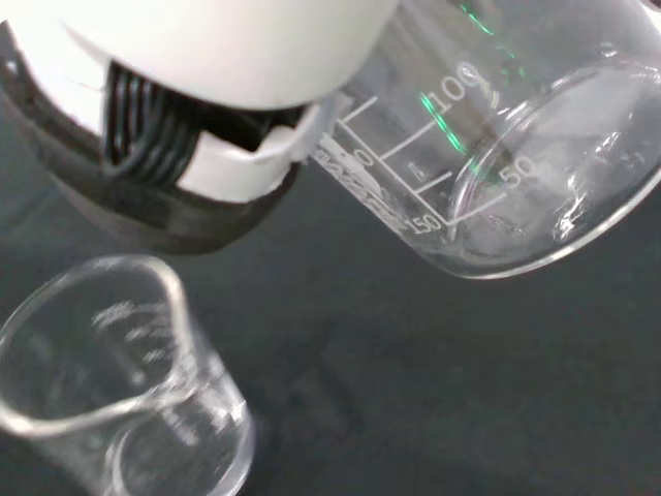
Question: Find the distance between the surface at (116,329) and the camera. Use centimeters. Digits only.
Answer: 34.8

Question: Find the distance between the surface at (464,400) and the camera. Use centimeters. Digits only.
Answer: 28.1

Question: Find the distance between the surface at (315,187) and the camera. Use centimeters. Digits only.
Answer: 39.2

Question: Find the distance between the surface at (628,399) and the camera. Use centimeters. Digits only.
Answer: 26.8

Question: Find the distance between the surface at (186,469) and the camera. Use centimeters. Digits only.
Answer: 28.5

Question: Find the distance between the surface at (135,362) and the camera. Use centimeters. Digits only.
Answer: 33.0

